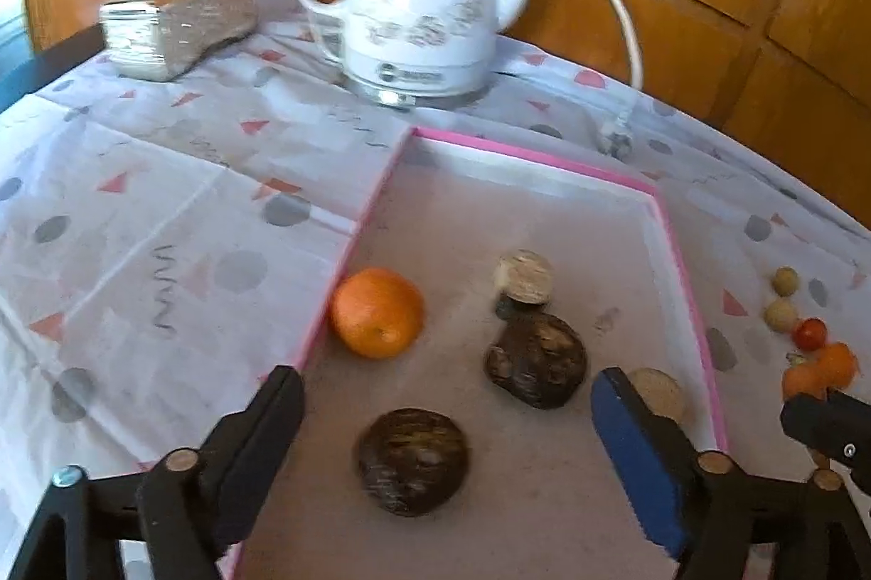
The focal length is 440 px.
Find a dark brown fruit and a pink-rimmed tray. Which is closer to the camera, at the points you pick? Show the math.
Dark brown fruit: at (539, 360), depth ≈ 18.2 cm
Pink-rimmed tray: at (535, 575), depth ≈ 13.5 cm
Depths: 13.5 < 18.2
Answer: pink-rimmed tray
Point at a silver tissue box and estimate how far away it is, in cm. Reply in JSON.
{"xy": [163, 23], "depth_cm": 33.1}
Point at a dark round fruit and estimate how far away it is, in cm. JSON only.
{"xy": [412, 456], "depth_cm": 14.4}
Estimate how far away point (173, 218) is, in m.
0.241
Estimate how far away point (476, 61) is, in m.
0.373
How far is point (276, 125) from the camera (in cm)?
32.8
